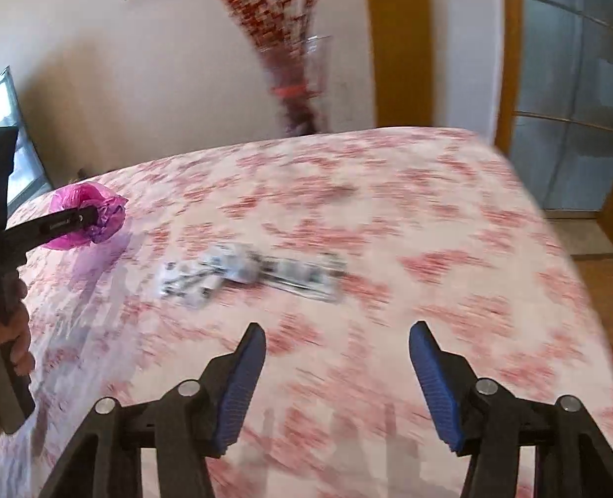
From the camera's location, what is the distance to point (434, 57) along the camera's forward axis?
0.618 meters

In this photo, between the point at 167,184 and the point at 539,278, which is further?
the point at 167,184

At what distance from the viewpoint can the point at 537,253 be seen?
0.656 ft

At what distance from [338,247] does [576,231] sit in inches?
63.08

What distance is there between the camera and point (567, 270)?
18.0cm

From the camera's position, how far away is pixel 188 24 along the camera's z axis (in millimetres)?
629

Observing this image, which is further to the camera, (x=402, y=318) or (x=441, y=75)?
(x=441, y=75)

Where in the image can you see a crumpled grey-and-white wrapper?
(252, 272)

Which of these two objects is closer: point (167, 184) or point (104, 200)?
point (104, 200)

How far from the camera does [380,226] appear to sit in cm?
25.5

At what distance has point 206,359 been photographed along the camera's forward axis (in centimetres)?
18.7

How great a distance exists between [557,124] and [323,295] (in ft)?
4.456

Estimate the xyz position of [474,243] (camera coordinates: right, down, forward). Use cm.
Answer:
(13.6, -0.5, 22.1)

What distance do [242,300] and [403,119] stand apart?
73.0 cm

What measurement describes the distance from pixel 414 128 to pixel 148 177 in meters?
0.412

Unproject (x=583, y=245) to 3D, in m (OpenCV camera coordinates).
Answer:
(1.355, -0.029, 1.038)

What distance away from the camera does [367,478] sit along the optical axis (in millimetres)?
119

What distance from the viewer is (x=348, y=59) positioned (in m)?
0.666
